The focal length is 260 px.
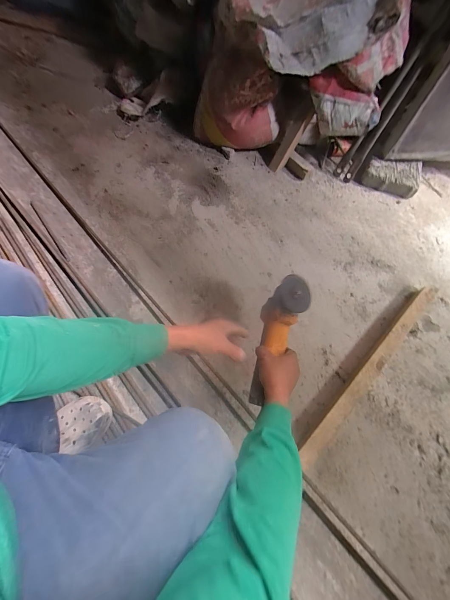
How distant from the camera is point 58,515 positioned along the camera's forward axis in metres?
0.275

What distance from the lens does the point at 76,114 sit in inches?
42.55

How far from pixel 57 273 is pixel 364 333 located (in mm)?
899

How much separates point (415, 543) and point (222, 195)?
1.059 meters

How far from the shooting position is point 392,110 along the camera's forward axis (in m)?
0.825

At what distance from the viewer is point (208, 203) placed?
0.903 metres

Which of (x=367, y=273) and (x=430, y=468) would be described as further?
(x=367, y=273)

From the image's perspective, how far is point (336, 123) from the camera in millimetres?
828

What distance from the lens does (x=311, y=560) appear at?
520 millimetres

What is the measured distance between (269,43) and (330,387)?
0.966 meters

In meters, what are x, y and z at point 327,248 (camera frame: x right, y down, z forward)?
(0.338, -0.168, 0.843)

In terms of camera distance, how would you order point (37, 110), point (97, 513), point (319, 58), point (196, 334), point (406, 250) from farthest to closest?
point (37, 110)
point (406, 250)
point (319, 58)
point (196, 334)
point (97, 513)

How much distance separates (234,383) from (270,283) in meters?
0.316

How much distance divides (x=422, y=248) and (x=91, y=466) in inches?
41.90

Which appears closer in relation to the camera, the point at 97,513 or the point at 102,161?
the point at 97,513

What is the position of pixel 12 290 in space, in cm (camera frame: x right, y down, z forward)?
(-27.7, -1.2, 33.5)

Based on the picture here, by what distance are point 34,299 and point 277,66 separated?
34.20 inches

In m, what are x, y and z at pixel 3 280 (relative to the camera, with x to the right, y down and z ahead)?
(-0.285, -0.025, 0.330)

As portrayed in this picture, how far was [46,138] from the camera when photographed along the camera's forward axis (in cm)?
98.4

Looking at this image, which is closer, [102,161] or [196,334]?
[196,334]

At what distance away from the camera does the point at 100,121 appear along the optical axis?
1.070m

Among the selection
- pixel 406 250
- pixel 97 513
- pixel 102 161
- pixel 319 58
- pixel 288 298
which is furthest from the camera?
pixel 102 161

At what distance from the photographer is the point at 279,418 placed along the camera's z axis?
391 millimetres
